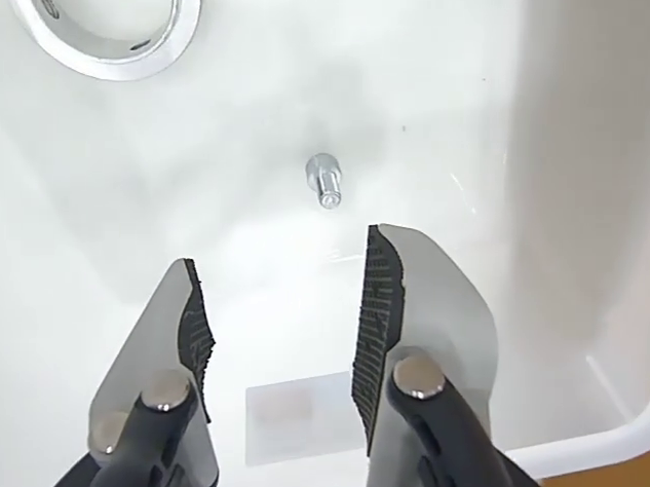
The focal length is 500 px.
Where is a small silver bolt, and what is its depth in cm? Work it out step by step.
Pixel: (322, 180)
Opposite edges: (323, 153), (323, 207)
Size in the image = 207 − 153 = 54 px
True size ≈ 1.9 cm
Distance from the camera = focal length × true size ÷ size in the image = 500 × 1.9 ÷ 54 = 17.6 cm
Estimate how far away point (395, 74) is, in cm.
16.3
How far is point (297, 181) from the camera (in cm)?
18.5
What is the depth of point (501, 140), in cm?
18.3
